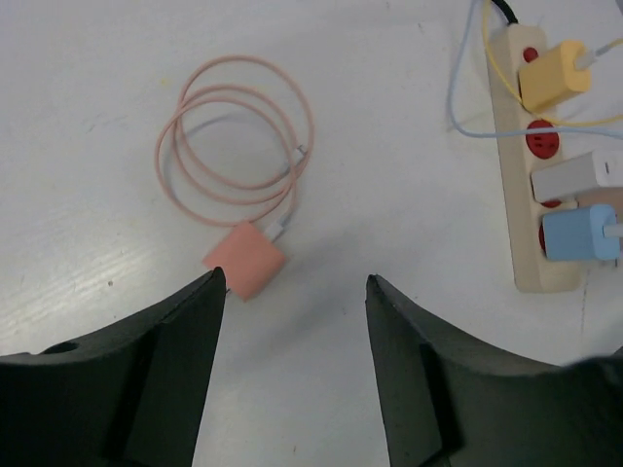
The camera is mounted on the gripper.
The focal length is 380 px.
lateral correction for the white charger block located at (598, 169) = right
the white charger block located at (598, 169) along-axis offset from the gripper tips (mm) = 138
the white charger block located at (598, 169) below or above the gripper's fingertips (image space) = above
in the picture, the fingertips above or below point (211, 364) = above
